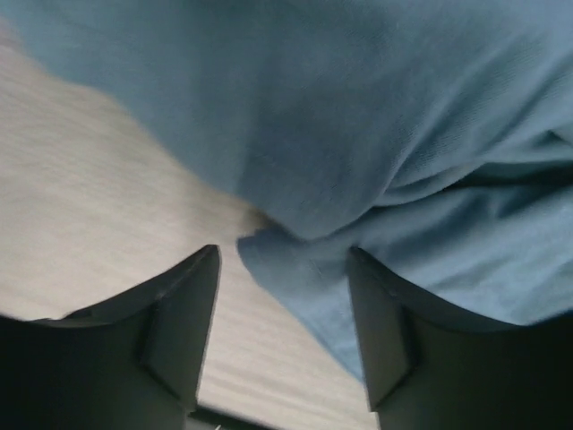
Query: Determine whether the spot at pixel (392, 102) is positioned farther from the camera than the spot at pixel (216, 391).
(a) No
(b) Yes
Result: (a) No
Query: So how far away from us is the spot at pixel (516, 155) in this picture?
(a) 11.6 centimetres
(b) 5.8 centimetres
(c) 23.1 centimetres
(d) 2.9 centimetres
Result: (a) 11.6 centimetres
Query: I'd like the distance from the camera to the spot at pixel (383, 125).
(a) 23.6 centimetres
(b) 10.9 centimetres
Result: (b) 10.9 centimetres
Query: Is it more than 8.2 centimetres from the camera to the spot at pixel (532, 98)?
(a) No
(b) Yes
Result: (b) Yes
Query: The spot at pixel (368, 310) closer than 20 centimetres to the lens?
(a) No
(b) Yes
Result: (b) Yes
Query: Please tell me the depth of the spot at pixel (312, 209) as seen from the camera.
(a) 6.5 centimetres
(b) 12.6 centimetres
Result: (b) 12.6 centimetres
Query: How far is the spot at pixel (532, 98) away from the spot at pixel (383, 125)?
(a) 7.6 centimetres
(b) 4.6 centimetres
Result: (b) 4.6 centimetres
